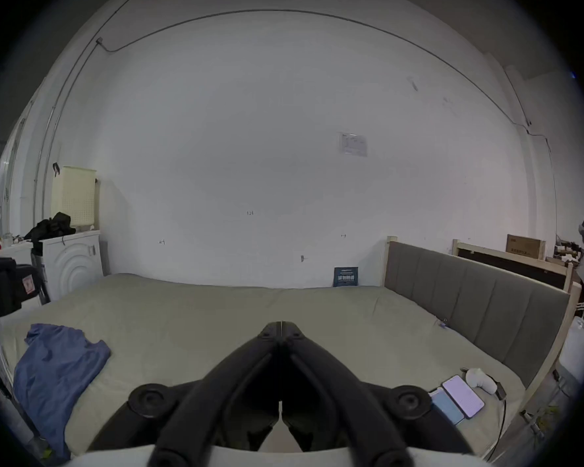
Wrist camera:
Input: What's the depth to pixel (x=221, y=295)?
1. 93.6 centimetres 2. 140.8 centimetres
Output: 1. 93.6 centimetres
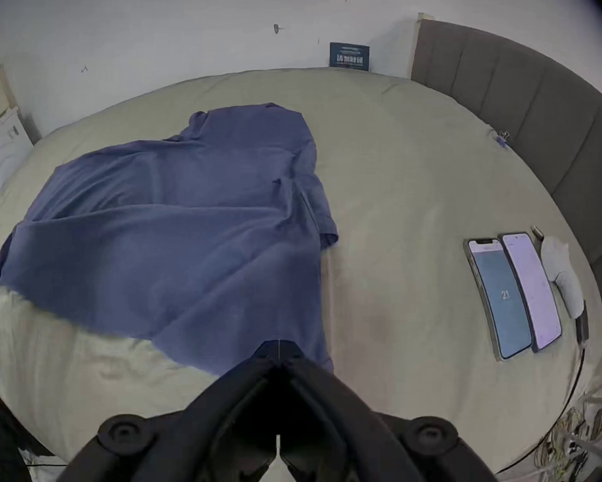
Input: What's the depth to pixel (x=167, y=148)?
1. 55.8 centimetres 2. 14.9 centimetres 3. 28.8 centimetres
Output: 3. 28.8 centimetres
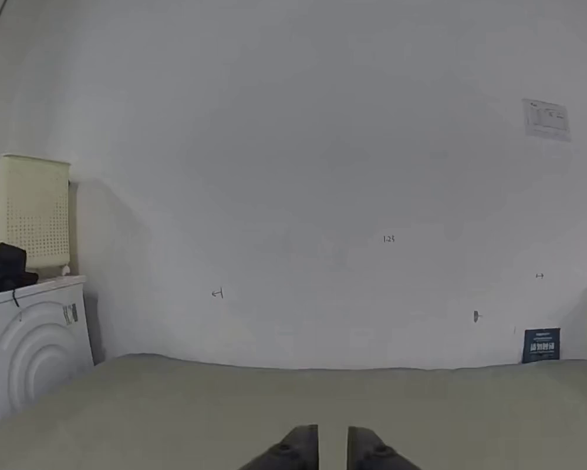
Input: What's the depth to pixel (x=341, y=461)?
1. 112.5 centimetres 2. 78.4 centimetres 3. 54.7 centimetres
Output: 3. 54.7 centimetres
